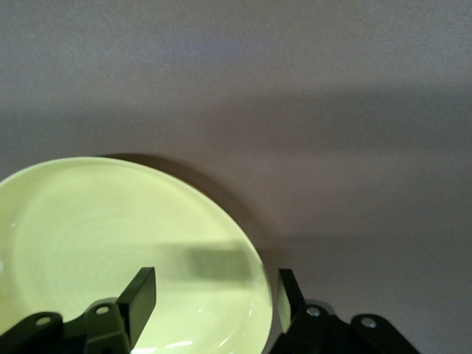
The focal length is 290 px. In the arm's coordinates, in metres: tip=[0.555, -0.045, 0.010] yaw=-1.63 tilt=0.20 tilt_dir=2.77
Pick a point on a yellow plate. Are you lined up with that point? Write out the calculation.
Yellow plate: at (85, 220)
Where the gripper would land: (221, 270)
Offset right in the picture ≈ -0.079 m
Offset up in the picture ≈ 0.033 m
Picture right, in the arm's axes = (cos(yaw), sin(yaw)) = (cos(-1.63), sin(-1.63)) = (-0.059, -0.998)
Picture up, in the arm's axes = (-sin(yaw), cos(yaw)) = (0.998, -0.059)
Move = offset right × picture right + offset up × picture up = -0.079 × (-0.059, -0.998) + 0.033 × (0.998, -0.059) = (0.038, 0.077) m
New position = tip + move = (0.555, -0.045) + (0.038, 0.077) = (0.593, 0.032) m
Length of the move = √(0.038² + 0.077²) = 0.086 m
Lined up (within 0.02 m)? 0.086 ≥ 0.02, so no
